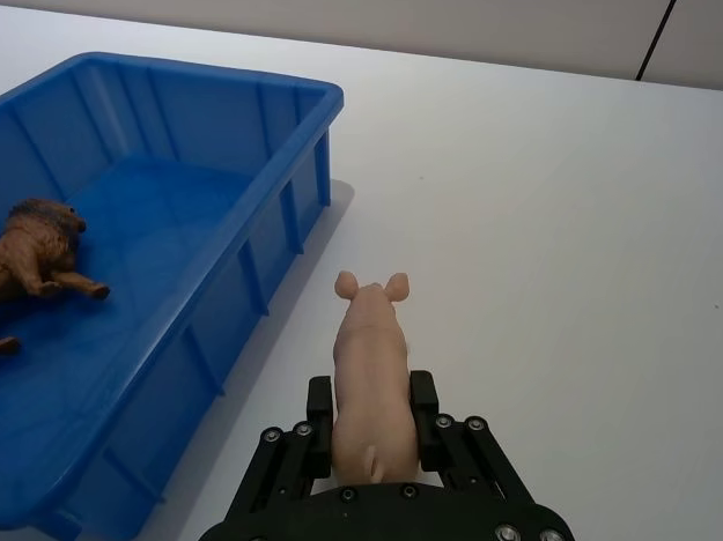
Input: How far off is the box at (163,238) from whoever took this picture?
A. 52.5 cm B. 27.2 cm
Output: B
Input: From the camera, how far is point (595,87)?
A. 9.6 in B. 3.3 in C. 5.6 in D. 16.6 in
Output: D
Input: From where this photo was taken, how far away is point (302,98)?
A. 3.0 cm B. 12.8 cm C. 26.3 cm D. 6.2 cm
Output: C
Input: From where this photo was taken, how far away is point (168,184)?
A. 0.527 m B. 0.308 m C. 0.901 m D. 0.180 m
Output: B
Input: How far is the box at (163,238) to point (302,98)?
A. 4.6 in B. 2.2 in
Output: A
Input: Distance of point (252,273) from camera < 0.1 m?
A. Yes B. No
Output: B
